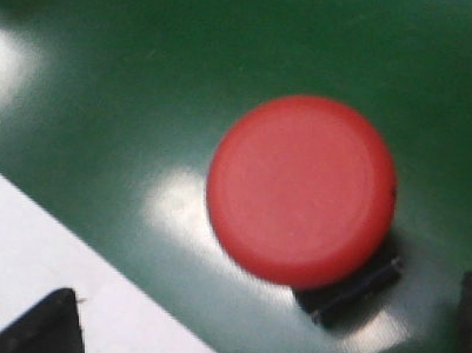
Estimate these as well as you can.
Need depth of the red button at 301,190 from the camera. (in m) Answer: 0.111 m
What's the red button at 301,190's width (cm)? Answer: 3.8 cm
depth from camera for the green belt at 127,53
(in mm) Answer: 217 mm
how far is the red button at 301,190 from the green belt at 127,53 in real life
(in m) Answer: 0.129 m
